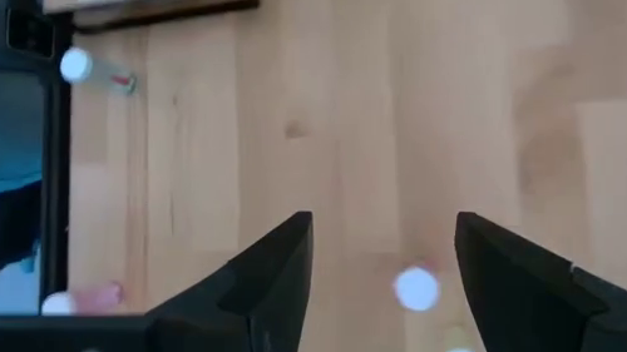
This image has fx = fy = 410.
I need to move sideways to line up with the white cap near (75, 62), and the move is 9.3 inches to the left.
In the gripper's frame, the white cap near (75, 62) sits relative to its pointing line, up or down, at 0.5 inches up.
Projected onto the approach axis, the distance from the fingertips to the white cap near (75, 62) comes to 9.9 inches.
